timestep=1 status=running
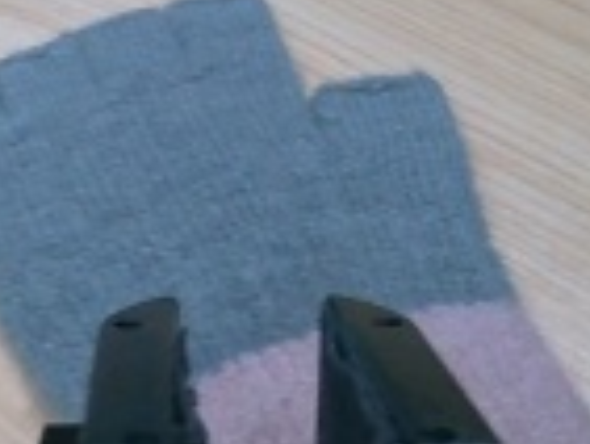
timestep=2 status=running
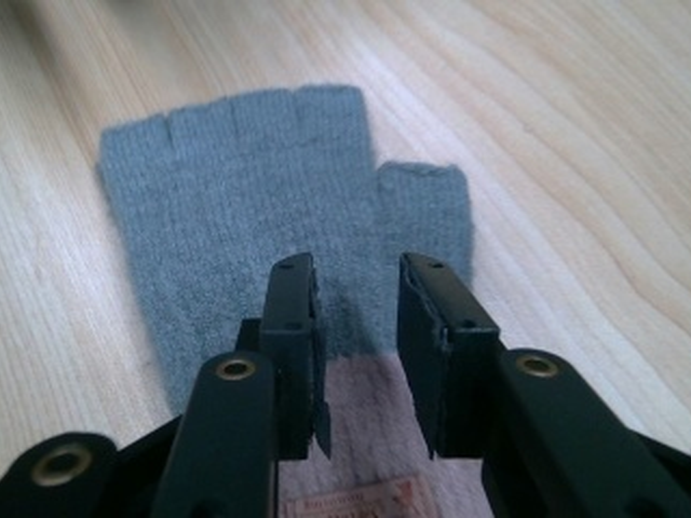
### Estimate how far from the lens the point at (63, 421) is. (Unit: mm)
136 millimetres.

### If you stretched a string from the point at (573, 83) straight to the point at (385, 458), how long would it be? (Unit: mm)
160 millimetres.

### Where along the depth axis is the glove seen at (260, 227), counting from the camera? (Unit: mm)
150 millimetres.

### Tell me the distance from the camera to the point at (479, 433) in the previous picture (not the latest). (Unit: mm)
75 millimetres.

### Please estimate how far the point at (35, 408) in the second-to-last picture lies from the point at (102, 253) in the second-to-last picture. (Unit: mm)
33 millimetres.

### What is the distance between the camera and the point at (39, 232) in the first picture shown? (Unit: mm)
181 millimetres.

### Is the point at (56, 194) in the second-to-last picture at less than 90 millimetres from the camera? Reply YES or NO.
NO.

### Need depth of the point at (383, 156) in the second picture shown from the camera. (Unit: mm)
174 millimetres.

